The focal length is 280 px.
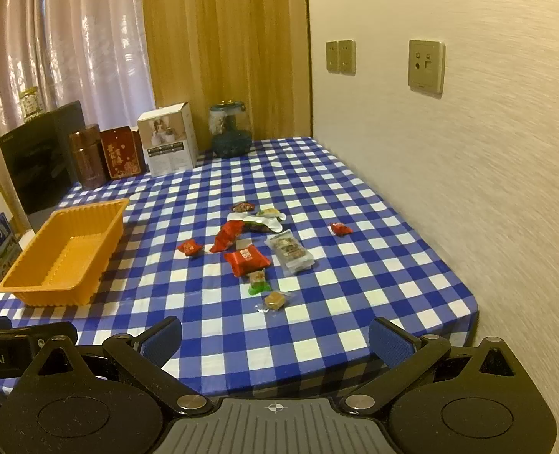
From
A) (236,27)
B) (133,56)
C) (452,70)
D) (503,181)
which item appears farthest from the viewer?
(133,56)

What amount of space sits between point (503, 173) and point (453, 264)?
179 mm

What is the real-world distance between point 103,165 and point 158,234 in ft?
1.491

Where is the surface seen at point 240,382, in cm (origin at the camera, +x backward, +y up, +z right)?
(-27.5, -16.7, -4.2)

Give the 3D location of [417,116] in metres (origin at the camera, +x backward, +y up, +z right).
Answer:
(-0.425, 0.192, 0.235)

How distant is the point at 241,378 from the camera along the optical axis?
279 mm

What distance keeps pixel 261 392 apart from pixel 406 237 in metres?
0.353

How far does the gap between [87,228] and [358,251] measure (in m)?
0.570

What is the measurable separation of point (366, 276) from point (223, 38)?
800 mm

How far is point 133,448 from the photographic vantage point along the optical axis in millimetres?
36

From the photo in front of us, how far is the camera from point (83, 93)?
1351 millimetres

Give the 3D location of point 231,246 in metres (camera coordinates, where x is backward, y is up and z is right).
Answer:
(-0.483, -0.034, -0.081)

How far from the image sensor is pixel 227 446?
41mm

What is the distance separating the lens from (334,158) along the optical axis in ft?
2.604

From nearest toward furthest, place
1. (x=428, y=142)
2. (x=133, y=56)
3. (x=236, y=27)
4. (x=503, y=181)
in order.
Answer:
(x=503, y=181) < (x=428, y=142) < (x=236, y=27) < (x=133, y=56)

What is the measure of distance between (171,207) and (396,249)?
483 mm

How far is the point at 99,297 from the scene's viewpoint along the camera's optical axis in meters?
0.392

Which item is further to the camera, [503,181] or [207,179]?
[207,179]

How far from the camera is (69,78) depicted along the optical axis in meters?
1.261

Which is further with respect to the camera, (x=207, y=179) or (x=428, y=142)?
(x=207, y=179)

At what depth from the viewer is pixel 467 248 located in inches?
14.20

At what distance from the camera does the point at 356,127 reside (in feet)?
2.168
